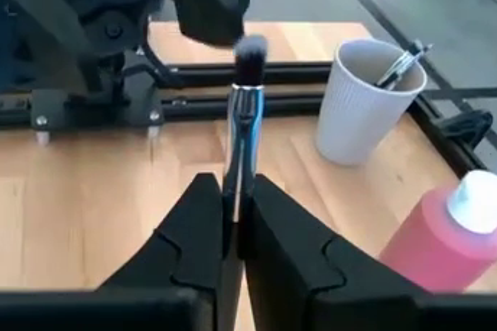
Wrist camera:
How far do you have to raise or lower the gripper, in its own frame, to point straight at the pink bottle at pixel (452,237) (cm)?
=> down: 9.7 centimeters
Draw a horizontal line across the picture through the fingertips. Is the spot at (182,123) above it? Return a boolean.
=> true
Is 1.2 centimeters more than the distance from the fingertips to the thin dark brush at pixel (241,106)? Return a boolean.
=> false
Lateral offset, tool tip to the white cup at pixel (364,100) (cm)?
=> right: 14.3 centimeters
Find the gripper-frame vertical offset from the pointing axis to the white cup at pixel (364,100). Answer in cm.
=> down: 7.7 centimeters
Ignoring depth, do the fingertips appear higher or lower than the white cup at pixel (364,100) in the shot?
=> lower
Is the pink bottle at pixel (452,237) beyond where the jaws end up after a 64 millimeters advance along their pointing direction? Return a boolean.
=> true
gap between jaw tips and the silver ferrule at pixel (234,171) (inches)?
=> 0.7 inches
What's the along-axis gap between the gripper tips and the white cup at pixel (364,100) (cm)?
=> 29.7 centimeters
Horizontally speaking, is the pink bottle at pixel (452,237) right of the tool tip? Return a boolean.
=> true
